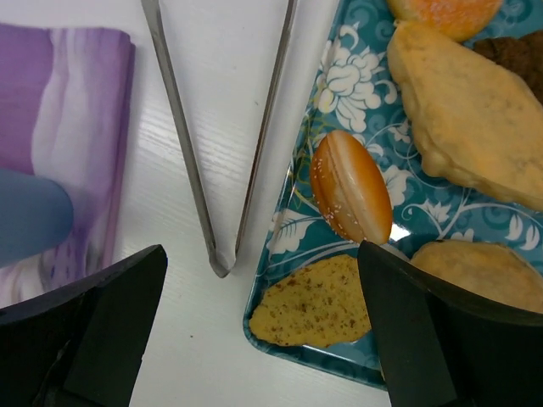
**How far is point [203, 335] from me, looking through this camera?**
Around 0.269 meters.

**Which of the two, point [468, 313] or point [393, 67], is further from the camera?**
Point [393, 67].

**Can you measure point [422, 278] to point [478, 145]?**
Around 0.145 meters.

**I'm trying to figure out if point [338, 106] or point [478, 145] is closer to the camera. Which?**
Point [478, 145].

